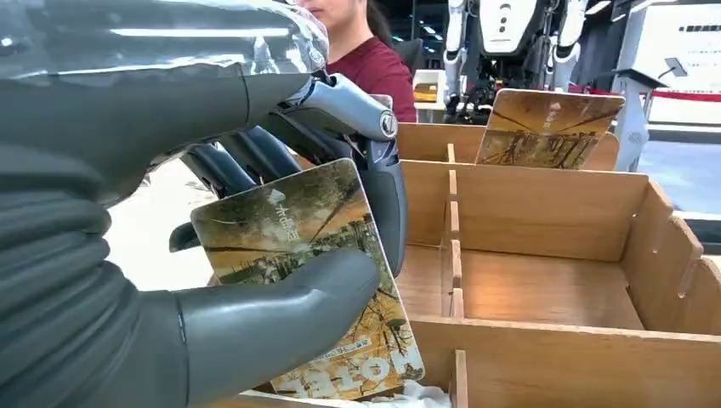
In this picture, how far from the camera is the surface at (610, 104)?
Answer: About 14.7 cm.
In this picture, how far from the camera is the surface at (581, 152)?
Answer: About 16.8 cm.
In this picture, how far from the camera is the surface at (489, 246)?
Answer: About 20.4 cm.
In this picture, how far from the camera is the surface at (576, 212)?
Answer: About 18.3 cm.
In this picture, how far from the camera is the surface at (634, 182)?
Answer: About 16.8 cm.
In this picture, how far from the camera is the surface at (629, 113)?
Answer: About 162.4 cm.
